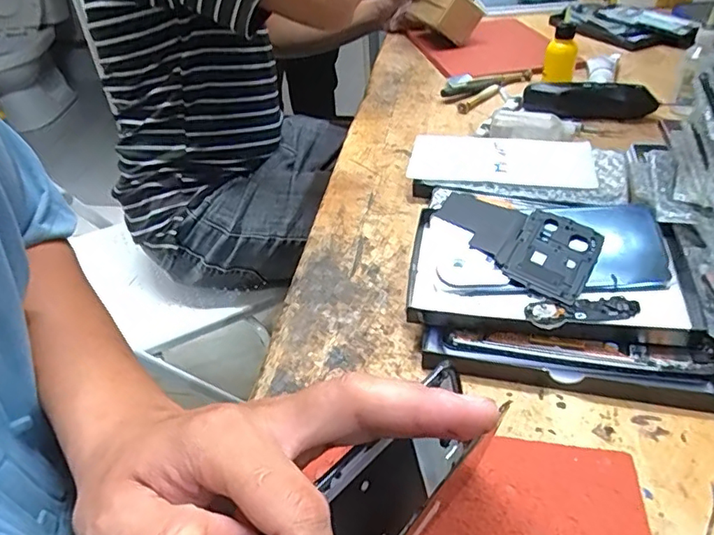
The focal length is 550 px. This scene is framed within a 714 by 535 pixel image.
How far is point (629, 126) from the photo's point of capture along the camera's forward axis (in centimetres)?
58.3

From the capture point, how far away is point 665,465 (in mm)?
288

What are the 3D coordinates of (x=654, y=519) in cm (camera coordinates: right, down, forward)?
(14.6, 12.3, 26.8)

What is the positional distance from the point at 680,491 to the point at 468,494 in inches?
4.24

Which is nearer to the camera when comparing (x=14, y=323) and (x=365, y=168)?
(x=14, y=323)

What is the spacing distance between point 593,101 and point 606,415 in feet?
1.341

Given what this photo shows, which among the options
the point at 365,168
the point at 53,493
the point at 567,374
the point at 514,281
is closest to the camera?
the point at 53,493

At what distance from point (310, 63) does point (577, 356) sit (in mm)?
1364

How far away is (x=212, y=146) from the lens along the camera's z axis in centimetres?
76.7

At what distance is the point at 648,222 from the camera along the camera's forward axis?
15.02 inches

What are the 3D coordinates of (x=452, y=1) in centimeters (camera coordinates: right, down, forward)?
(13.1, -36.4, 74.9)

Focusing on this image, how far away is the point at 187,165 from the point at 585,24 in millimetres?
628

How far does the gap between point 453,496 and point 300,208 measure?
522 millimetres

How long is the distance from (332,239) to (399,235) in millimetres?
57

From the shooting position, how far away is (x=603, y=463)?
0.289 m

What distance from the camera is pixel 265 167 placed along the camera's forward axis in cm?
79.4

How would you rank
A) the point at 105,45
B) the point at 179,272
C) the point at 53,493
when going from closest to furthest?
the point at 53,493 < the point at 105,45 < the point at 179,272

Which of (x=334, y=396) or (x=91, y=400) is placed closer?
(x=334, y=396)

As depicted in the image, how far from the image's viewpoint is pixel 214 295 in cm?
85.3

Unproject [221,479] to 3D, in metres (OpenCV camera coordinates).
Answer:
(-0.046, 0.073, 0.188)

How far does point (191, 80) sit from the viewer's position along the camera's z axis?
69.1cm

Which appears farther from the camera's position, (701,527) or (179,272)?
(179,272)

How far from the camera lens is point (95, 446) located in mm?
232
